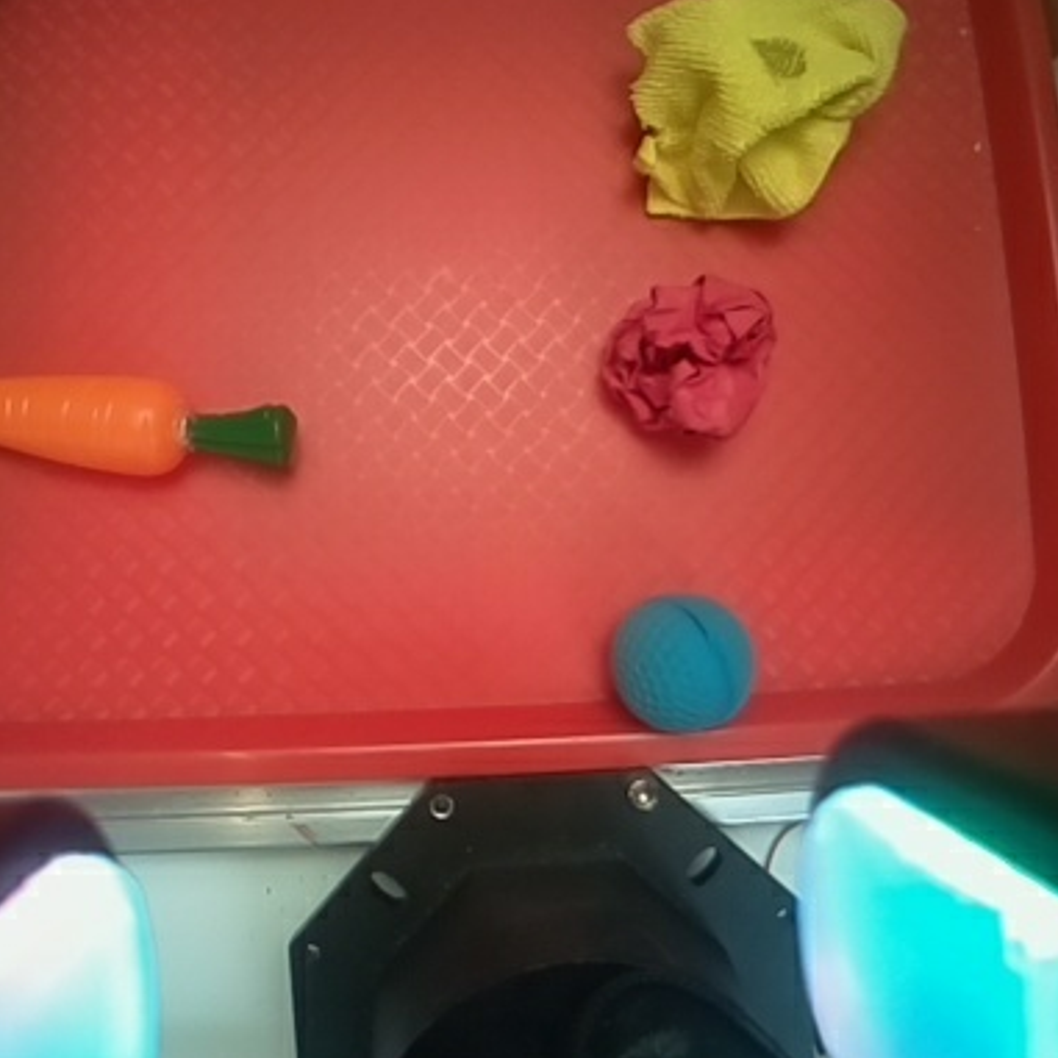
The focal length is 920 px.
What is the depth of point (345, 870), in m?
0.279
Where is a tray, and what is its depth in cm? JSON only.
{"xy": [417, 712], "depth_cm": 28.0}
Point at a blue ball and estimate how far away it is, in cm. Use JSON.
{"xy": [684, 659], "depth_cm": 26.0}
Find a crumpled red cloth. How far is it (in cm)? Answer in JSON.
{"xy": [690, 362], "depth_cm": 26.5}
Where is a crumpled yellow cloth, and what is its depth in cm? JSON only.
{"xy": [756, 81], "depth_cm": 26.2}
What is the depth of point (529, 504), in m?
0.284
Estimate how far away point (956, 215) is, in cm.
29.3
